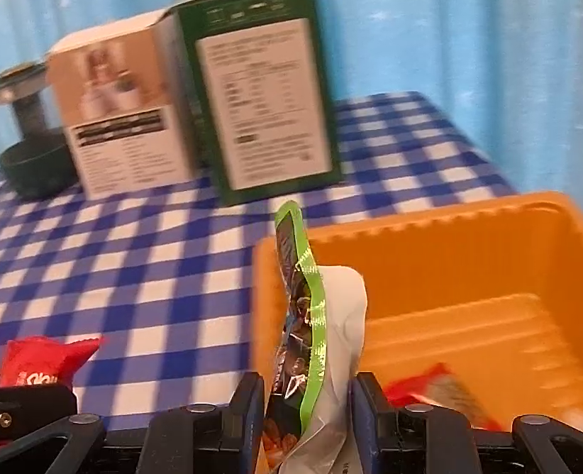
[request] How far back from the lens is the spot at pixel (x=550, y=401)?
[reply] Approximately 0.270 m
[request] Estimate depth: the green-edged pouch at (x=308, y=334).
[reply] Approximately 0.137 m
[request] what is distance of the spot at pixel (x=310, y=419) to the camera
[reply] Approximately 0.125 m
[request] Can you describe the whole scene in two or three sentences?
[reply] A black gripper holds a shiny pouch with a bright green edge beside an orange plastic bin that has a red packet inside. The table is covered with a blue and white checked cloth, and another red packet is at the left. Two boxes and a dark object stand at the back, in front of a light blue curtain.
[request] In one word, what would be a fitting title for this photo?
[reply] Gripping
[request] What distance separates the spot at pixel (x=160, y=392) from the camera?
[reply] Approximately 0.333 m
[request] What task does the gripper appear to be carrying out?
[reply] It seems to be moving a snack-style pouch into or out of a plastic bin.
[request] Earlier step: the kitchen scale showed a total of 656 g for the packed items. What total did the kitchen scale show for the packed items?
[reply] The kitchen scale showed a total of 656 g.
